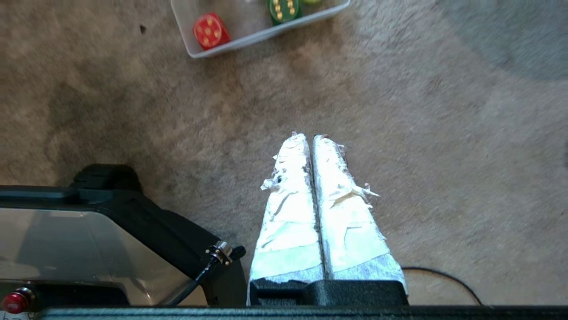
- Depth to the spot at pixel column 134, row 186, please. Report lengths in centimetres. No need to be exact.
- Roughly 55 cm from the viewpoint.
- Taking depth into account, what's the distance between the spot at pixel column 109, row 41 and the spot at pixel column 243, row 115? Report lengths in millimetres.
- The distance is about 284 mm.
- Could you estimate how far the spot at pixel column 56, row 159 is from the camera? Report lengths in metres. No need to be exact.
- Close to 0.58 m.
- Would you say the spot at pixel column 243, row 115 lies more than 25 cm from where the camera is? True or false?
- true
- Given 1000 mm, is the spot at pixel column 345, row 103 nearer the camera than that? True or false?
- true
